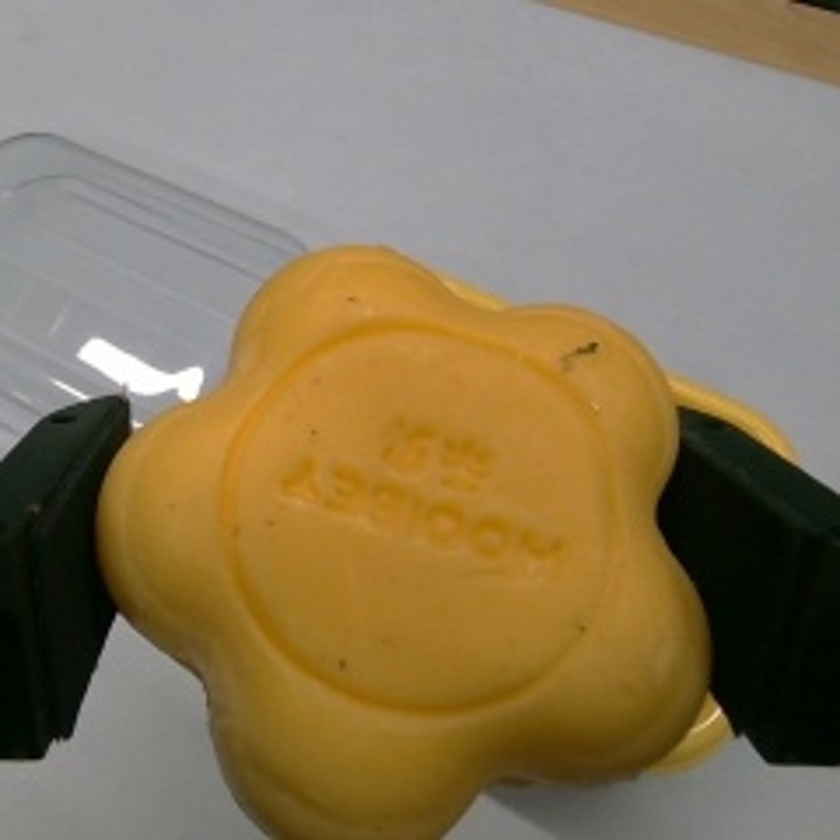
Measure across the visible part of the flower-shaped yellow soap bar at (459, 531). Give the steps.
Physical size ≈ 4.8 cm
Edges: (109, 582), (657, 503)
Apparent size = √((657 − 109)² + (582 − 503)²) = 554 px
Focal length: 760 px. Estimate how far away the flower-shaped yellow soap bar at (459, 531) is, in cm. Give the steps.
Depth = focal length × physical size ÷ apparent size = 760 × 4.8 ÷ 554 = 6.6 cm
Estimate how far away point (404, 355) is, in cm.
6.5
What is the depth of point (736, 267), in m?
0.255
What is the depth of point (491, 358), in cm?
6.5
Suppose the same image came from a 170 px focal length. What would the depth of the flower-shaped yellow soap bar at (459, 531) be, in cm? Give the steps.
Depth = focal length × physical size ÷ apparent size = 170 × 4.8 ÷ 554 = 1.5 cm
